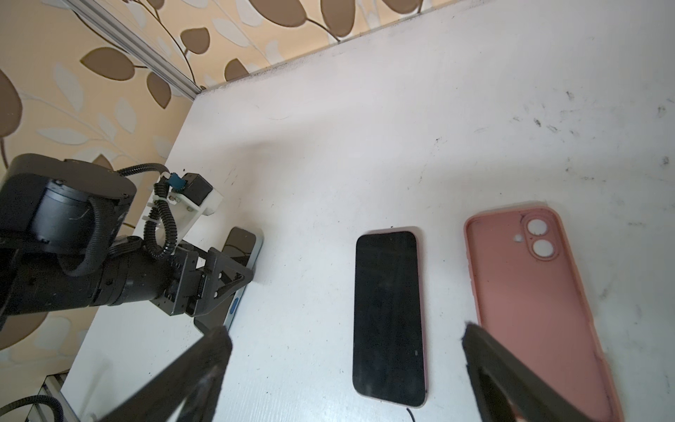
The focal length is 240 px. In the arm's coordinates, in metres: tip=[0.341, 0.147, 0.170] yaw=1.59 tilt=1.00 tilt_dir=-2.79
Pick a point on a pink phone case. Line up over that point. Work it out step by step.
Pink phone case: pixel (533, 309)
Going straight down, the gripper lands at: (419, 335)
Offset right in the image ≈ 0.092 m
Offset up in the image ≈ 0.019 m
Image right, in the arm's axes = (cos(yaw), sin(yaw)) = (cos(1.59), sin(1.59)) = (-0.019, 1.000)
Image up, in the arm's axes = (-sin(yaw), cos(yaw)) = (-1.000, -0.019)
Move = offset right × image right + offset up × image up = 0.092 × (-0.019, 1.000) + 0.019 × (-1.000, -0.019) = (-0.021, 0.092) m
Goal = tip + move = (0.341, 0.147) + (-0.021, 0.092) = (0.320, 0.239) m
Length of the move = √((-0.021)² + 0.092²) = 0.094 m
Lined up to begin with (within 0.02 m)? 0.094 ≥ 0.02, so no
